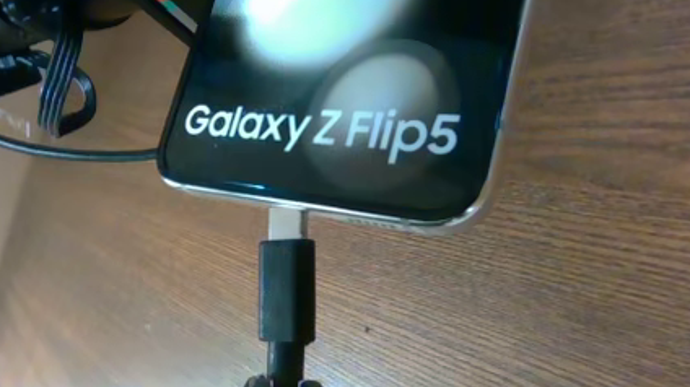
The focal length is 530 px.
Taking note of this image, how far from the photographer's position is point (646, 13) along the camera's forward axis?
0.177 metres

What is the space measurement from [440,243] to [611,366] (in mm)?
72

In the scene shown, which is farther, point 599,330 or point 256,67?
point 599,330

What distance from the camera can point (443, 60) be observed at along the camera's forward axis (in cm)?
9.2

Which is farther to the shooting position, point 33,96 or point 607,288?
point 33,96

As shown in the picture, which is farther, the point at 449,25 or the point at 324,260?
the point at 324,260

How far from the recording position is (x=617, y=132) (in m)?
0.173

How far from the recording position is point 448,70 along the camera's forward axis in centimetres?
9.1

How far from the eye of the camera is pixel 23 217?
0.687m

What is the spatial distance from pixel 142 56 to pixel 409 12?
1.545 ft

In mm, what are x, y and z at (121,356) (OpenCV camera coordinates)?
(-166, 121, 372)

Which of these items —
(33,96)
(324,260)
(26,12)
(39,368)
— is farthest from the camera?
(33,96)

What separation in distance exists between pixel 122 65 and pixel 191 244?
297 millimetres

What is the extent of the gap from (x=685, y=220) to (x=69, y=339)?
1.550 feet

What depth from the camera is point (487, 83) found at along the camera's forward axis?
8.7 centimetres

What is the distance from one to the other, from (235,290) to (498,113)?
235mm

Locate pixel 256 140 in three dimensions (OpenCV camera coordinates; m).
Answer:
(-0.018, -0.010, 0.103)

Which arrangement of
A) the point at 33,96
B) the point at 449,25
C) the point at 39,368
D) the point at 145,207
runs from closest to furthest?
the point at 449,25, the point at 145,207, the point at 39,368, the point at 33,96

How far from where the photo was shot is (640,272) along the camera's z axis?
0.517ft

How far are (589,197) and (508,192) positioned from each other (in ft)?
0.090

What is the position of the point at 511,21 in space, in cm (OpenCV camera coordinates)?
(2.7, -2.8, 8.9)

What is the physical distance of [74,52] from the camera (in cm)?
16.5

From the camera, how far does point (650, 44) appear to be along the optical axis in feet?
0.571
